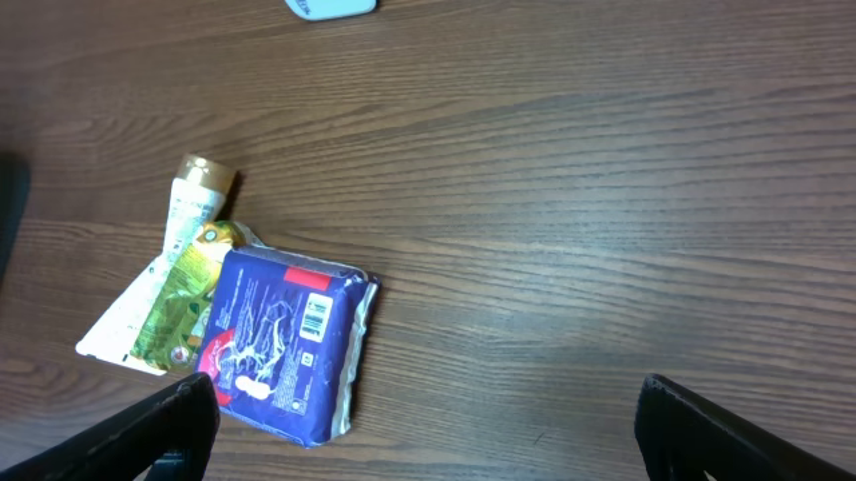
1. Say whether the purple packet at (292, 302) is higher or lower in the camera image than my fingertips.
Higher.
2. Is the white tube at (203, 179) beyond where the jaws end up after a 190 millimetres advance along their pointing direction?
Yes.
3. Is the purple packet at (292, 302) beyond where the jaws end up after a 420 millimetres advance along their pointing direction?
No.
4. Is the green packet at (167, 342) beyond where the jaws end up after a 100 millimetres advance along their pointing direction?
Yes.
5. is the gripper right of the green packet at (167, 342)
Yes.
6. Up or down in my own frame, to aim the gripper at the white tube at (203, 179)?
Down.
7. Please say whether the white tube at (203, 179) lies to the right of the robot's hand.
No.
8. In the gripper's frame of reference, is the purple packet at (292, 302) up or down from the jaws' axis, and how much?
Down 106 millimetres.
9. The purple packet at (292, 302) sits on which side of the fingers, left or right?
left
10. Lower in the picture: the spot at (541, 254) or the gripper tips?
The gripper tips.
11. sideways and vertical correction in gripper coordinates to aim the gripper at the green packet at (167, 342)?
Left 215 millimetres / down 157 millimetres.
